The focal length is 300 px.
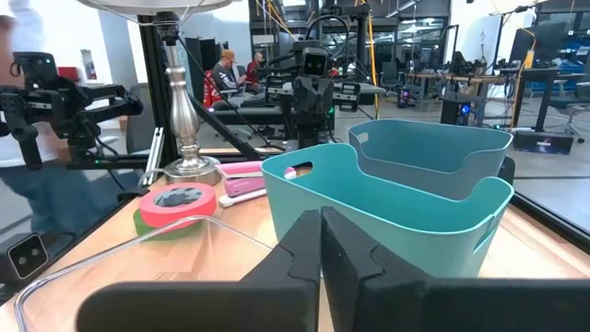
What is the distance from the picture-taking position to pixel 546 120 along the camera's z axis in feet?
13.275

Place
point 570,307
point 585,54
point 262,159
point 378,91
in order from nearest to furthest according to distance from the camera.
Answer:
point 570,307 < point 262,159 < point 378,91 < point 585,54

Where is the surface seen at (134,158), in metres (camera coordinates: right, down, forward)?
(-0.427, -0.027, 0.804)

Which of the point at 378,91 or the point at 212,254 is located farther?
the point at 378,91

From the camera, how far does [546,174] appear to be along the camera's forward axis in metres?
2.882

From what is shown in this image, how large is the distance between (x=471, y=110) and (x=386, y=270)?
5308 mm

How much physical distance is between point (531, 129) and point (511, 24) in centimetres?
181.0

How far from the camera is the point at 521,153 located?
138.58 inches

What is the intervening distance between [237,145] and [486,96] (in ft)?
16.195

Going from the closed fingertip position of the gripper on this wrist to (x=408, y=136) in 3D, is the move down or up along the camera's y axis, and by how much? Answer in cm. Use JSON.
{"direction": "up", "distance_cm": 9.1}

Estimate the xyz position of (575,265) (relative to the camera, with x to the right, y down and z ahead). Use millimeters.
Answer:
(360, 123, 376)

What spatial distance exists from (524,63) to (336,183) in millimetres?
4243

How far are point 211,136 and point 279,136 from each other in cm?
37.1

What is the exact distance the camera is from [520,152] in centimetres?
355.7

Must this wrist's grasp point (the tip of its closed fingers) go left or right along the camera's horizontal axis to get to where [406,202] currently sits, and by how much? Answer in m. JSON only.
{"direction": "right", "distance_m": 0.154}

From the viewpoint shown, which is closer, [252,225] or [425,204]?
[425,204]

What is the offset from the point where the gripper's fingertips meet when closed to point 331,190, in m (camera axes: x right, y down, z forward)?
(0.052, 0.017, 0.368)

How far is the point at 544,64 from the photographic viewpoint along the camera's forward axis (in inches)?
139.23

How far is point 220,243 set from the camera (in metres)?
0.445

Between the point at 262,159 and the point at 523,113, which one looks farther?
the point at 523,113

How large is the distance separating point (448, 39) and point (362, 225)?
579.9 cm

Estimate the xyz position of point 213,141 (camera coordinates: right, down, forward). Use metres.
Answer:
(-0.239, -0.080, 0.905)

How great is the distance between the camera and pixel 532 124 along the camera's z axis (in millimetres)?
3885

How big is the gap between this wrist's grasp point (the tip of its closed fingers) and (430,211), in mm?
350

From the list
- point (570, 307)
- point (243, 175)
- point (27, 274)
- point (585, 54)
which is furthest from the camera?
point (585, 54)

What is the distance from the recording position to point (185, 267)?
0.391 m

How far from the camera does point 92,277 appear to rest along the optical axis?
37.7 centimetres
